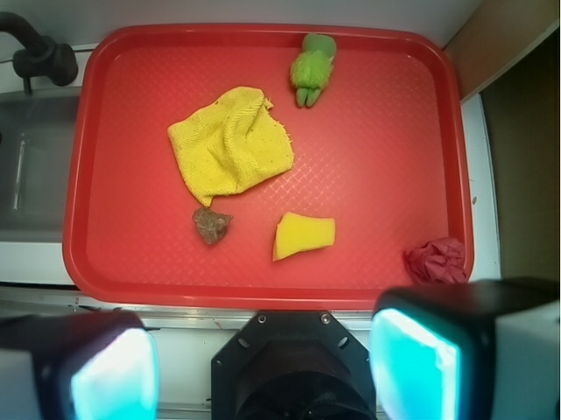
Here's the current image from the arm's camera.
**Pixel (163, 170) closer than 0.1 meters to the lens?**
no

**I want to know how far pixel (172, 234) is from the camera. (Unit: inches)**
about 11.7 inches

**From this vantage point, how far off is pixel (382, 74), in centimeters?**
about 32.7 centimeters

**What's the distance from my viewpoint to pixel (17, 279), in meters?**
about 0.295 meters

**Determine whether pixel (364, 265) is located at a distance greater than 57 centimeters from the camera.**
no

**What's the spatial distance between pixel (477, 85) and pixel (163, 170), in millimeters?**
about 345 millimeters

